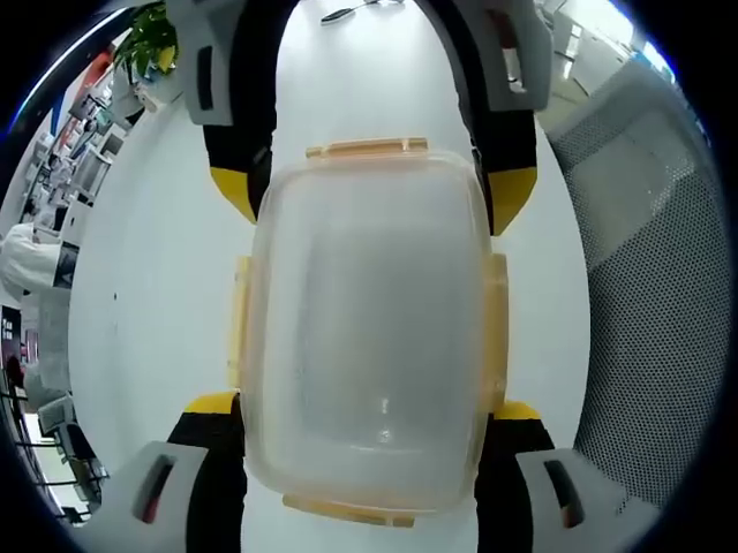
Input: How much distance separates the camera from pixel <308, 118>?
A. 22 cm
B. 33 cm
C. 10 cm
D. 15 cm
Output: A.
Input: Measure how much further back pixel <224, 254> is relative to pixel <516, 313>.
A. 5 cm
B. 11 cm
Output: A.
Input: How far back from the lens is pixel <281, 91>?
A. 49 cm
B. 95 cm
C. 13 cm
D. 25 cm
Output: D.
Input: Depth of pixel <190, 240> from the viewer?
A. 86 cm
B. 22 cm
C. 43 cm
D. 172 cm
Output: B.
